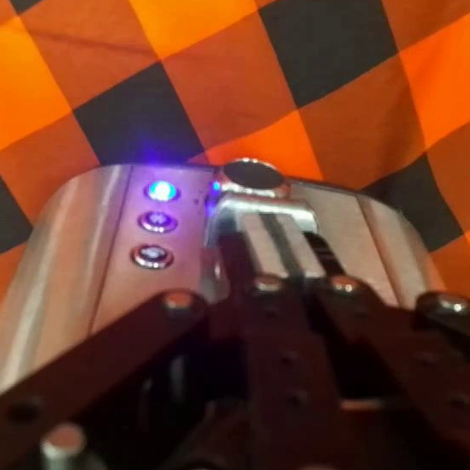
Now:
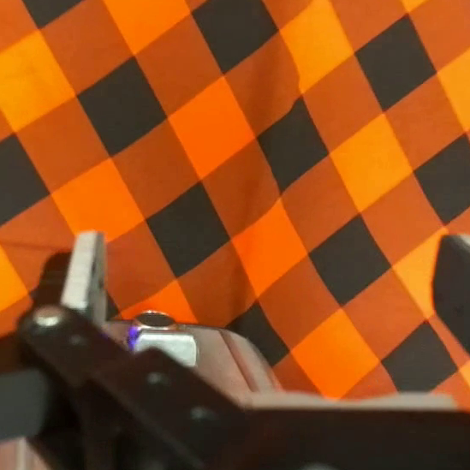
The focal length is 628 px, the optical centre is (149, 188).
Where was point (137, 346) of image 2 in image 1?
[215, 216]
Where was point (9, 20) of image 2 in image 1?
out of view
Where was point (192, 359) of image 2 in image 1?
[307, 248]
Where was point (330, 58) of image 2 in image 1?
out of view
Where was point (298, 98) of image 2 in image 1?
out of view
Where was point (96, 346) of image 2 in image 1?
on the gripper
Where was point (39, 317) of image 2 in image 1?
on the gripper
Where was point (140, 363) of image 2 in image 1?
on the gripper
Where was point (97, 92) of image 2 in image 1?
out of view
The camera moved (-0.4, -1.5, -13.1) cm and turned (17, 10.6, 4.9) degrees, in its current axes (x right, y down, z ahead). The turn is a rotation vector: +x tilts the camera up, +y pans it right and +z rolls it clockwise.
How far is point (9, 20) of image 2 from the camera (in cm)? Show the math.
Match in image 1: out of view, so can't triangulate
Depth ≈ 35.3 cm
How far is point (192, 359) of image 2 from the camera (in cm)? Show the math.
Match in image 1: (307, 248)
Lens distortion: small
With the camera's turn undone = (307, 248) rotated by (-17, -10.6, -4.9) degrees = (207, 433)
Disparity in y = 433 - 359 = 74 px
Pixels from centre = 433 - 188 = 245 px
Depth = (focal length · move down - pixels from centre · move ahead) / disparity = (628 · (-1.5) - 245 · (-13.1)) / 74 = (-942 - (-3209.5)) / 74 = 2267.5 / 74 = 30.6 cm
